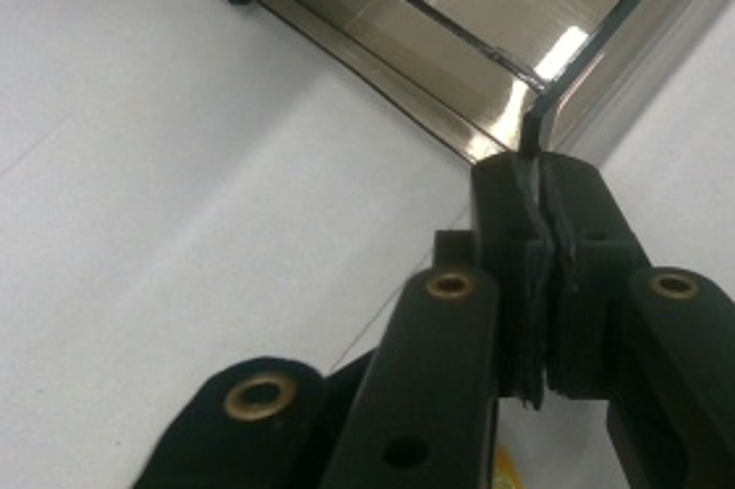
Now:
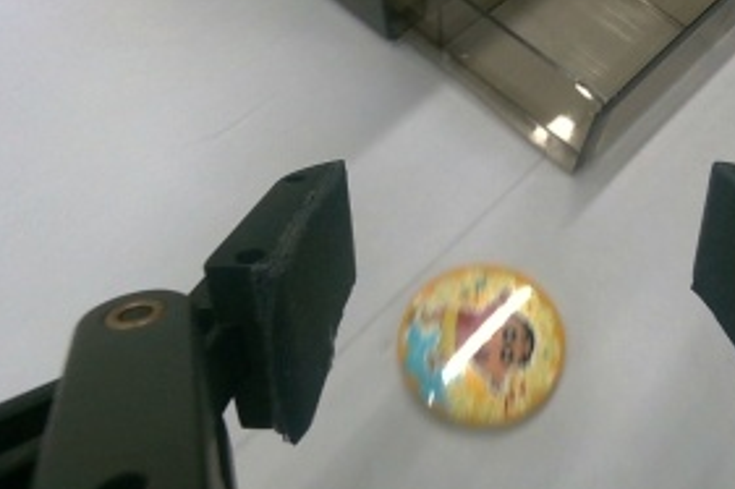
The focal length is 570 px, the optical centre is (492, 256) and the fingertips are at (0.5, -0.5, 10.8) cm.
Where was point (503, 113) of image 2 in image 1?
[414, 110]
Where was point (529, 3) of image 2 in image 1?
out of view
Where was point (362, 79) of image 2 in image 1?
[202, 75]
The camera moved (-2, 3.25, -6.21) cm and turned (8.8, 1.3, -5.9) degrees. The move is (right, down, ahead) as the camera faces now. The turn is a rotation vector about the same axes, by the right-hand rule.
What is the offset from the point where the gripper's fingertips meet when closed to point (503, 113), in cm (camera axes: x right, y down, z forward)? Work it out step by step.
Match in image 1: (414, 110)
Lens distortion: small
Without the rotation = (414, 110) rotated by (-8.8, -1.3, 5.9) degrees = (414, 192)
Parallax in x = 414 - 503 = -89 px
Pixels from centre = 414 - 492 = -78 px
Depth = (focal length · move right - pixels from centre · move ahead) / parallax = (570 · (-2) - (-78) · (-6.21)) / (-89) = (-1140 - 484.38) / (-89) = -1624.38 / (-89) = 18.3 cm
Right of the camera = (x - centre x) · depth / focal length = (503 - 492) · 18.3 / 570 = 0.4 cm
Down from the camera = (y - centre y) · depth / focal length = (113 - 256) · 18.3 / 570 = -4.6 cm
From the fingertips = (right, down, depth) - fingertips = (0.4, -4.6, 18.3) - (0.5, -0.5, 10.8) = (-0.1, -4.1, 7.5) cm
Would closing now pinch that exact spot? no
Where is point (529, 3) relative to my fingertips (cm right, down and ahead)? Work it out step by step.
Match in image 1: out of view, so can't triangulate
Depth by eye ≈ 21.0 cm
Right of the camera = (x - centre x) · depth / focal length = (529 - 492) · 21.0 / 570 = 1.4 cm
Down from the camera = (y - centre y) · depth / focal length = (3 - 256) · 21.0 / 570 = -9.3 cm
From the fingertips = (right, down, depth) - fingertips = (1.4, -9.3, 21.0) - (0.5, -0.5, 10.8) = (0.9, -8.8, 10.2) cm
Would closing now pinch that exact spot? no
